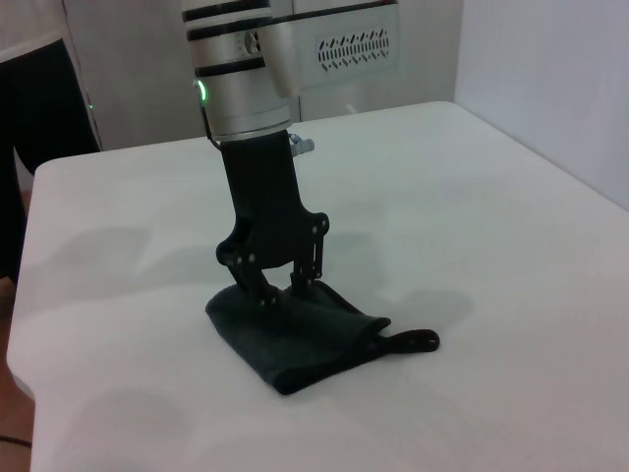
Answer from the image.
point-to-point distance the surface at <251, 388>–the surface at <109, 47>: 58.1 inches
measured depth of the surface at <213, 25>: 13.6 inches
the surface at <604, 300>–the surface at <80, 263> distance: 18.5 inches
distance from camera to the surface at <251, 388>: 17.0 inches
the surface at <604, 300> distance from lens: 19.8 inches
camera depth of the surface at <80, 263>: 22.2 inches
the surface at <109, 47> depth (from camera): 65.1 inches
